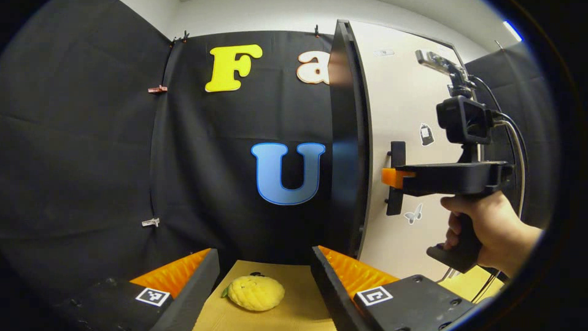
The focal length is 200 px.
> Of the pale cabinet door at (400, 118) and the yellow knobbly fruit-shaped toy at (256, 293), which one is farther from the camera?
The yellow knobbly fruit-shaped toy
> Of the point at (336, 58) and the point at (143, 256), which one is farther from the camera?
The point at (143, 256)
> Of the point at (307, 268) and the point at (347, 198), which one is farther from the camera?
The point at (307, 268)
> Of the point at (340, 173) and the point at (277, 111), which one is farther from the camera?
The point at (277, 111)
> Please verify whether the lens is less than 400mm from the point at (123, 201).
No
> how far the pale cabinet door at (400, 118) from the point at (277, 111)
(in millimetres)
604mm
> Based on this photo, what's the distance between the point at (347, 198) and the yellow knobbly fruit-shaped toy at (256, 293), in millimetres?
425mm
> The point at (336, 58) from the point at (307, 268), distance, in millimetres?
957mm
